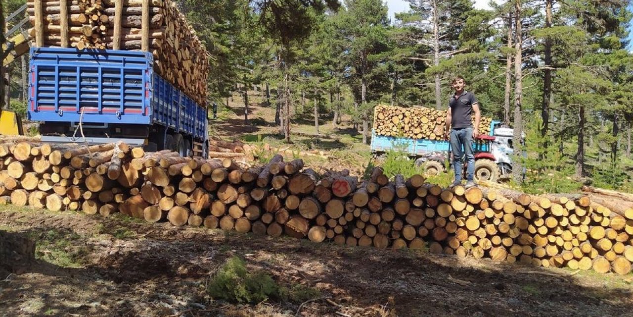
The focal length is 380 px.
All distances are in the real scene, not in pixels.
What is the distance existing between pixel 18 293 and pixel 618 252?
639 centimetres

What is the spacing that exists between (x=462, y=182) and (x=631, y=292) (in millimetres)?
2824

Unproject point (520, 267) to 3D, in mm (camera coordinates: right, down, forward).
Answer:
(2662, 1423, 4953)

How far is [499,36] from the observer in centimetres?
2205

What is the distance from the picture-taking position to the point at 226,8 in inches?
693

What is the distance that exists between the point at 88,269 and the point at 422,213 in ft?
13.0

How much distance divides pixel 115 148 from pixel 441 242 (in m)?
4.83

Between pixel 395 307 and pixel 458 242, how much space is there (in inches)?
94.5

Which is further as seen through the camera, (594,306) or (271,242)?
(271,242)

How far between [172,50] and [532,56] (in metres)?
17.6

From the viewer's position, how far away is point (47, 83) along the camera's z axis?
6633 mm

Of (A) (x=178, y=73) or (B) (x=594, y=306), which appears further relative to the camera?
(A) (x=178, y=73)

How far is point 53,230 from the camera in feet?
14.7

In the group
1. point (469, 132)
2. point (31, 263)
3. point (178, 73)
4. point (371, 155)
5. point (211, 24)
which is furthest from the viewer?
point (211, 24)

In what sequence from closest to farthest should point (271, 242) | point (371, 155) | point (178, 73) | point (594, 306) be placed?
point (594, 306), point (271, 242), point (178, 73), point (371, 155)

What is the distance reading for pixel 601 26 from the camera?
59.9 ft

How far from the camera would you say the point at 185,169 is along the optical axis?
5.24 metres

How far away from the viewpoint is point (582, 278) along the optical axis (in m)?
4.67

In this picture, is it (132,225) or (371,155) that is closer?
(132,225)

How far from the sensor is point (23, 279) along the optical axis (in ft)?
8.98

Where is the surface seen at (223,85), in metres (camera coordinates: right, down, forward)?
(-7.35, -5.75, 30.09)

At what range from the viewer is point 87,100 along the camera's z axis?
267 inches

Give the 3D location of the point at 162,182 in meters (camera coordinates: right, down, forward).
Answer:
(-2.12, 0.32, 5.23)
